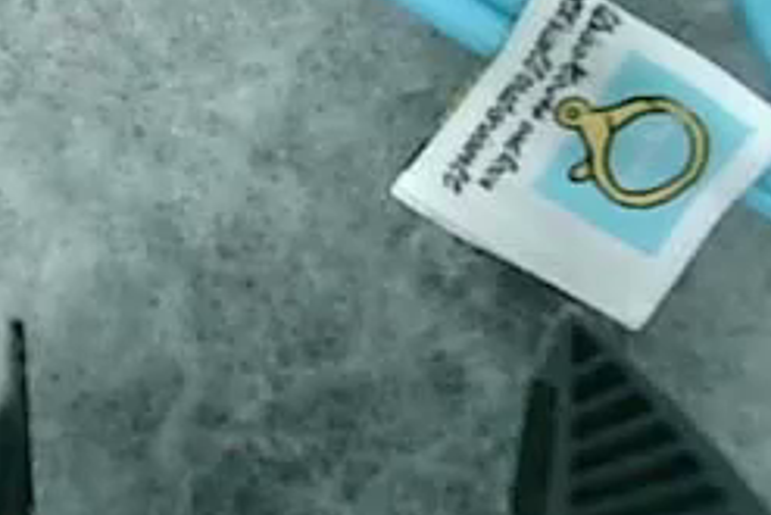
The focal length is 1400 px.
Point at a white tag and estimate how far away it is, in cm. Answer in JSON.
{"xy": [604, 142], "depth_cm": 14.0}
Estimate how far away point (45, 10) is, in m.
0.148
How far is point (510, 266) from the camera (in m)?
0.145
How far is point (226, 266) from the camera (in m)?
0.144
